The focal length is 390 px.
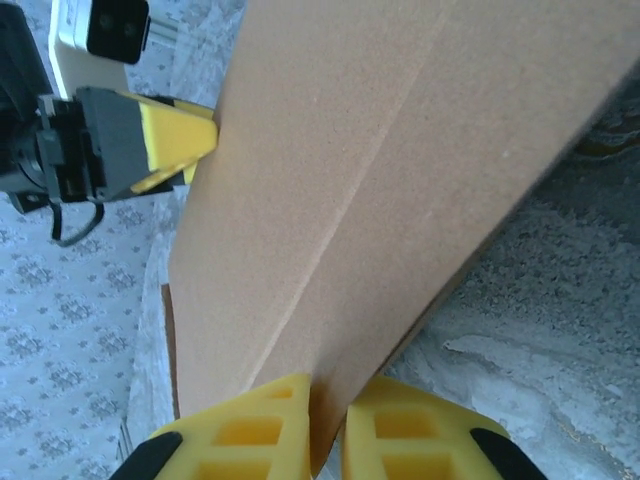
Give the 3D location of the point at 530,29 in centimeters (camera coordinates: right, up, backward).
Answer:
(3.0, 3.0, -5.5)

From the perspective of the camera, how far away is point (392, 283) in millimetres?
73

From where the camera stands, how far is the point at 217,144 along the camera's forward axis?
8.58 inches

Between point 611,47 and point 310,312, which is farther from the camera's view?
point 310,312

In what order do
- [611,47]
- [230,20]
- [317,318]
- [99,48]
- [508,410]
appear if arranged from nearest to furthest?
[611,47]
[317,318]
[508,410]
[99,48]
[230,20]

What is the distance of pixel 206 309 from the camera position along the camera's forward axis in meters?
0.194

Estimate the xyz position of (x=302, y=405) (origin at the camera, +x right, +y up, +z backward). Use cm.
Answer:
(-0.4, -3.1, -7.3)

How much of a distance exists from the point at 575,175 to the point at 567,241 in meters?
0.019

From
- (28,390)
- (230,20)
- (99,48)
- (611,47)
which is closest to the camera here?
(611,47)

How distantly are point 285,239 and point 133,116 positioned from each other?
0.443 ft

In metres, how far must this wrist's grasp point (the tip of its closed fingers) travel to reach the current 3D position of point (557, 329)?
0.067

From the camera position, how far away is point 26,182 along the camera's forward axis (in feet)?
0.880

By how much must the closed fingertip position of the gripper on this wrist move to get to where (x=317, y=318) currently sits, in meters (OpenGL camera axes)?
(-0.002, 0.016, -0.002)

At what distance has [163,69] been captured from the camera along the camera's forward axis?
739mm

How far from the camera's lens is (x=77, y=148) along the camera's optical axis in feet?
0.733

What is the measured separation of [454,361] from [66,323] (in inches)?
28.46

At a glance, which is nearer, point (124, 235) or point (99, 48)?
point (99, 48)

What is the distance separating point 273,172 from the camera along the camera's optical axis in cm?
14.0

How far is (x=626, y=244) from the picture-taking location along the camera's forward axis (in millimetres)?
97

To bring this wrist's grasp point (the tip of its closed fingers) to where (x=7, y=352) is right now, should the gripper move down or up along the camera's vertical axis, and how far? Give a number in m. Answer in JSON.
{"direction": "down", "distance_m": 0.144}

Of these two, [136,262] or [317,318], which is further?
[136,262]

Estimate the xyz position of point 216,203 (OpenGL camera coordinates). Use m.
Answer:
(-0.053, 0.019, -0.199)

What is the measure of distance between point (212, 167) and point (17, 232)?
23.14 inches

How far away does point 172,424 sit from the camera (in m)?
0.068

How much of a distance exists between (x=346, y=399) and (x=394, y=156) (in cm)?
4.9

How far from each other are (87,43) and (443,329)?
0.251 meters

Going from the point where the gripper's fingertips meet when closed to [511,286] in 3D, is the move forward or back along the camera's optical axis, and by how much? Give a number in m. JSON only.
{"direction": "forward", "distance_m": 0.027}
